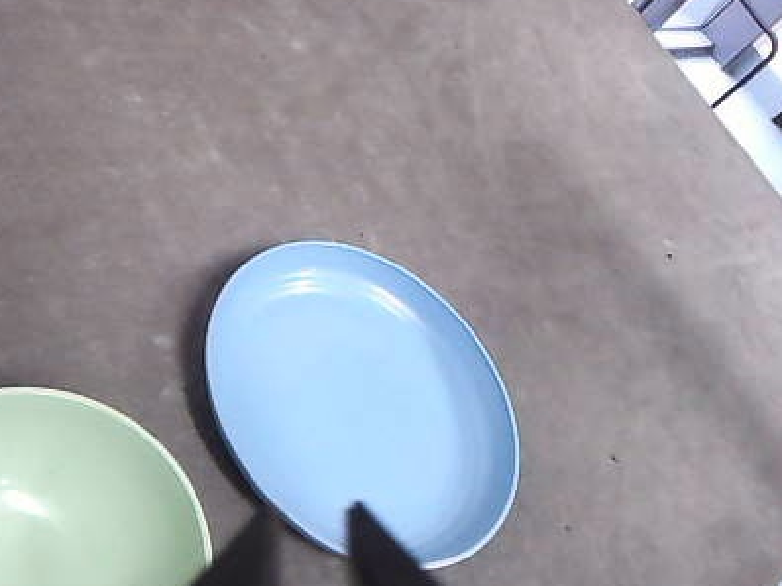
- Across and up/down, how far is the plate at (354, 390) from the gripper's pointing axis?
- It's 2.2 centimetres right and 14.9 centimetres down.
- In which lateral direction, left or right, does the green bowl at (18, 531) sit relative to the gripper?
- I'm going with left.
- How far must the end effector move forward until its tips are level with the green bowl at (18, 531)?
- About 22.4 centimetres, forward only.
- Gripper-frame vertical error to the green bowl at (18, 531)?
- It's 15.0 centimetres down.
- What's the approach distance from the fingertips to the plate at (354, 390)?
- About 36.4 centimetres, forward only.
